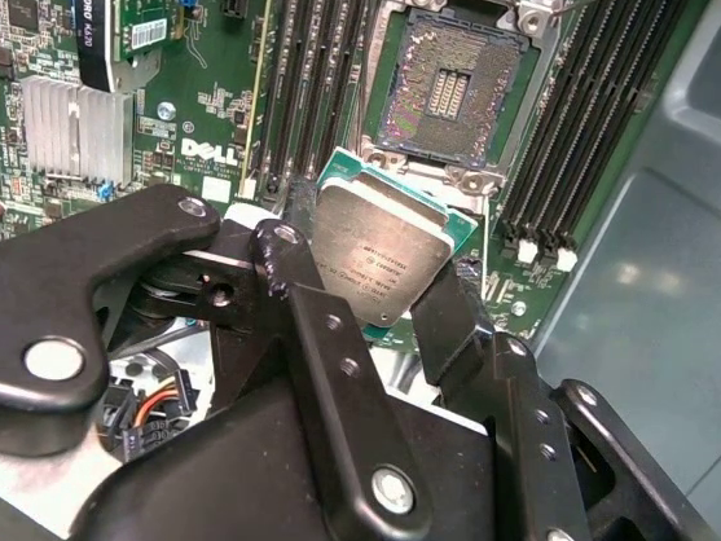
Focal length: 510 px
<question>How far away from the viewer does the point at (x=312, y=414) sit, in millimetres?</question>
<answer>~71 mm</answer>
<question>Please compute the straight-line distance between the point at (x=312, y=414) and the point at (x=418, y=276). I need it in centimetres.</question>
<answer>~8.5 cm</answer>
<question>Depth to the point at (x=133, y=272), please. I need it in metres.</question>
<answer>~0.086 m</answer>
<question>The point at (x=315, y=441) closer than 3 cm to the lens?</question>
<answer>No</answer>
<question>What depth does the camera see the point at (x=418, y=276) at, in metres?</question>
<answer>~0.150 m</answer>
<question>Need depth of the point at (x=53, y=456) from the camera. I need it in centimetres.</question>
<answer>~6.1 cm</answer>
